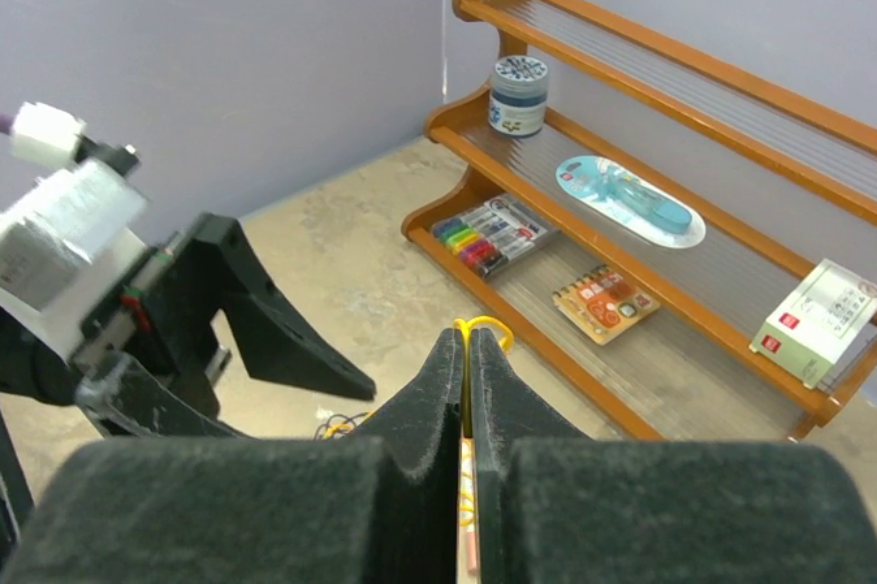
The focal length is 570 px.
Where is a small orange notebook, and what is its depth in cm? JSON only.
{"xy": [605, 305], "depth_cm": 65.0}
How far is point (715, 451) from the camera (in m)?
0.03
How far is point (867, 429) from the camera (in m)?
0.58
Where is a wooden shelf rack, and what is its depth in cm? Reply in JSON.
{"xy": [720, 284], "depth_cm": 50.9}
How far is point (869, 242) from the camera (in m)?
0.51
